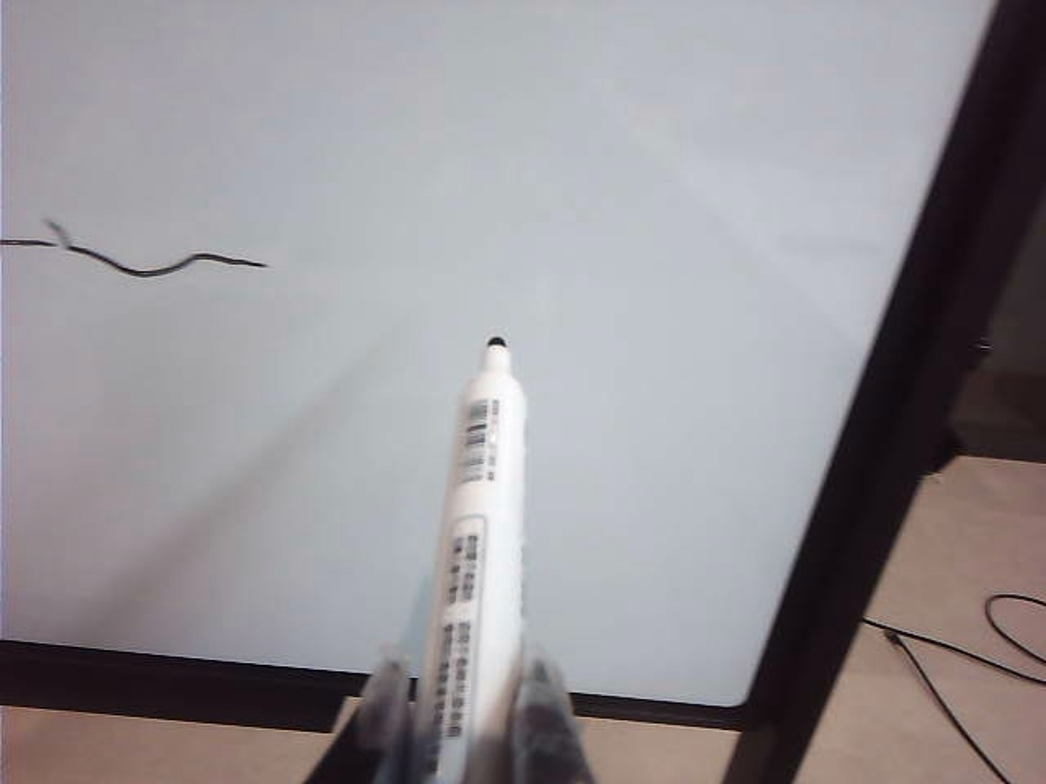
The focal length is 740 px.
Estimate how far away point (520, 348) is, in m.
0.32
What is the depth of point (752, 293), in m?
0.31
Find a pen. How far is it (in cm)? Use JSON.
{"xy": [476, 541], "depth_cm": 10.5}
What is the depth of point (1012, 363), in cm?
227.8
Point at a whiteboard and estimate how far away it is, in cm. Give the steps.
Pixel: (654, 214)
Edges: (15, 352), (867, 352)
Apparent size = 867 − 15 = 852 px
Actual size ≈ 36.9 cm
Distance from the camera = focal length × actual size ÷ apparent size = 740 × 36.9 ÷ 852 = 32.0 cm
